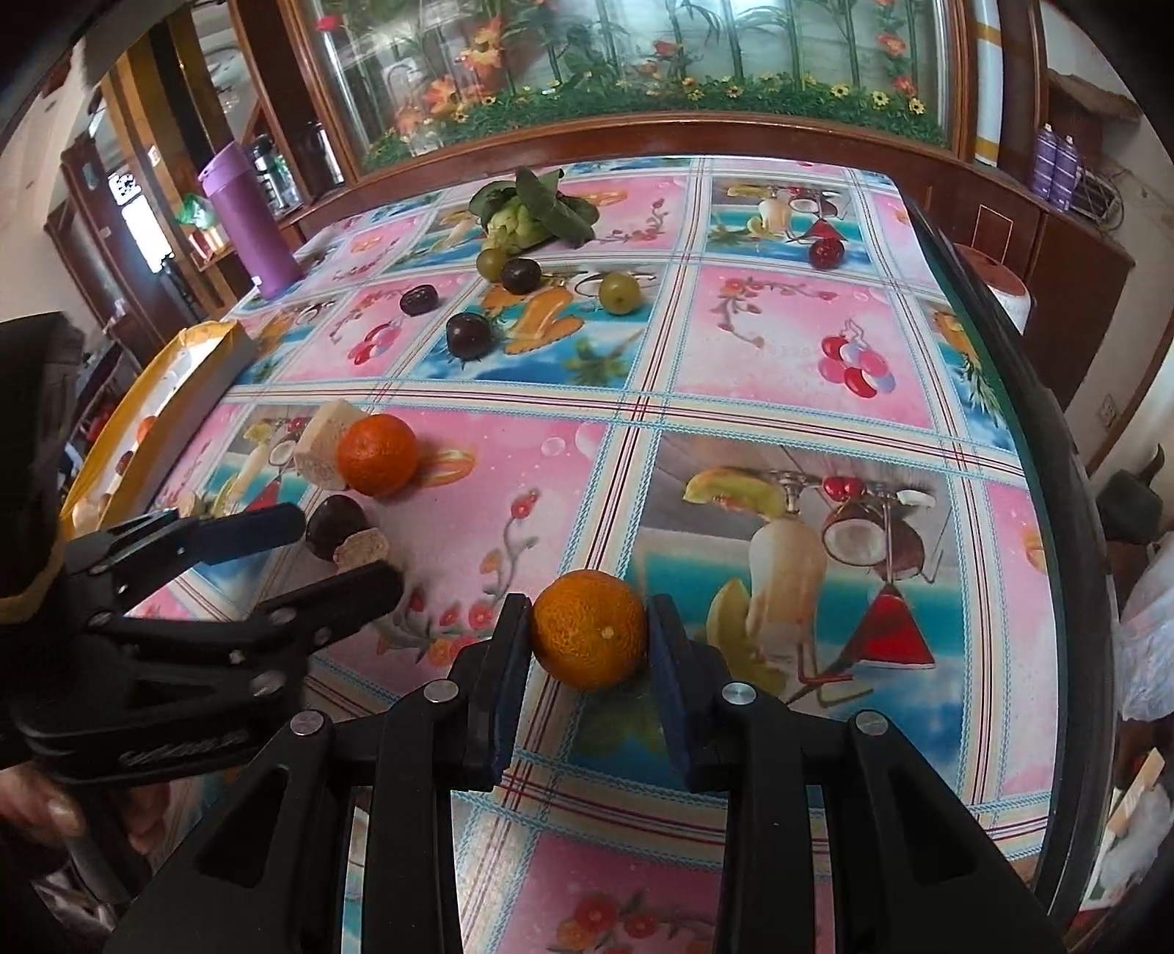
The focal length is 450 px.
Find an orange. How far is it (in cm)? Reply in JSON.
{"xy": [588, 617], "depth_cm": 10.8}
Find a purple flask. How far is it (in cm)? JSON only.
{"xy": [254, 233], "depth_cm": 37.1}
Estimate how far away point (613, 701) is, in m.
0.122
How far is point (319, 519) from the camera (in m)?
0.160
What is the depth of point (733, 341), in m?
0.206
